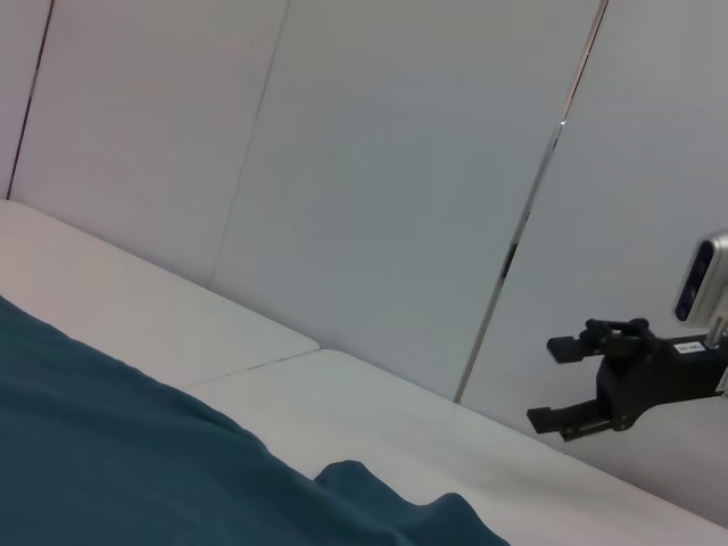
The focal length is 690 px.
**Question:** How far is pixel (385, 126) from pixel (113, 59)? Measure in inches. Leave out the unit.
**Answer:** 17.6

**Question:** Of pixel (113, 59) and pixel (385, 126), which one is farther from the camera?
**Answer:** pixel (113, 59)

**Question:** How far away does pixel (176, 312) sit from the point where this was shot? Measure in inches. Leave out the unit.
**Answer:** 32.9

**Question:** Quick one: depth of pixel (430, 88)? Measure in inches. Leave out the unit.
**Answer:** 33.1

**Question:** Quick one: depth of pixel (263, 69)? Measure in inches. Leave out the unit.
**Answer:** 37.1

